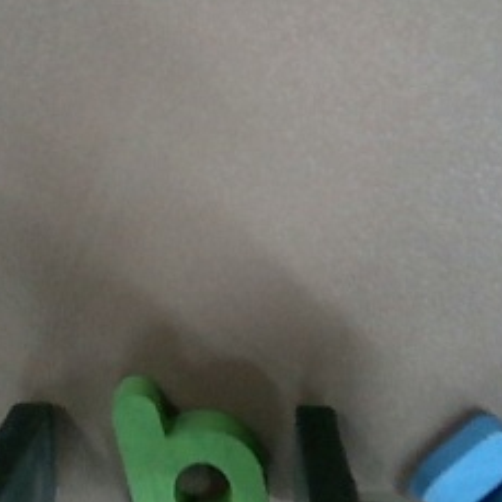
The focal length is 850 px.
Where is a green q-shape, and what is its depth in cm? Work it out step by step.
Position in the image: (165, 446)
Edge pixels: (127, 475), (259, 445)
Apparent size = √((259 − 127)² + (475 − 445)²) = 135 px
True size ≈ 2.4 cm
Distance from the camera = focal length × true size ÷ apparent size = 850 × 2.4 ÷ 135 = 15.1 cm
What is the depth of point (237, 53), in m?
0.146
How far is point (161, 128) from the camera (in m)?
0.148
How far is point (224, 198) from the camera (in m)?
0.149
